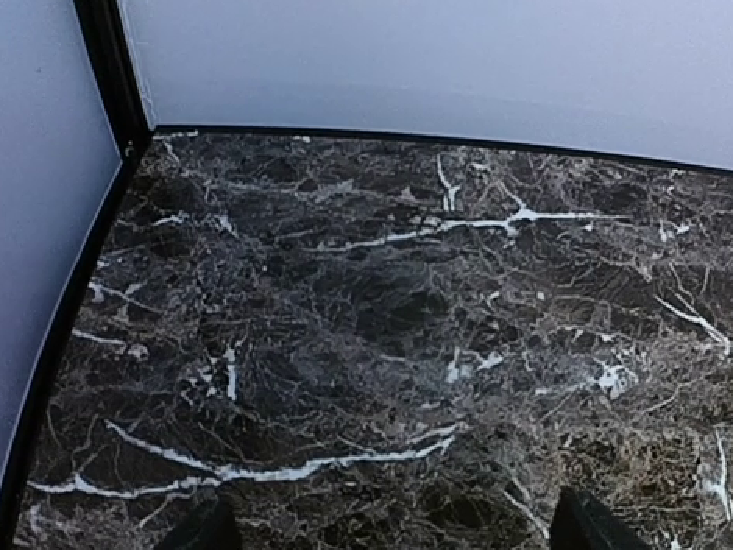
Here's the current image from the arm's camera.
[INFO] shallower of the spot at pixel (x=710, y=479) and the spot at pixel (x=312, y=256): the spot at pixel (x=710, y=479)
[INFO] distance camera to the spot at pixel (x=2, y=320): 34.1 centimeters
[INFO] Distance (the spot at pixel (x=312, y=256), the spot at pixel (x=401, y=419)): 14.7 centimeters
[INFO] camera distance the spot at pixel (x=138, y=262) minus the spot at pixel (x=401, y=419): 6.6 centimeters
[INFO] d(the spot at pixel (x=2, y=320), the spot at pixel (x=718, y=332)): 56.9 centimeters
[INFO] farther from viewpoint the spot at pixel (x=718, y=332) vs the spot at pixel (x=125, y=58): the spot at pixel (x=125, y=58)
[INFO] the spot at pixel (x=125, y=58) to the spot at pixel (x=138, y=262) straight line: 21.1 centimeters
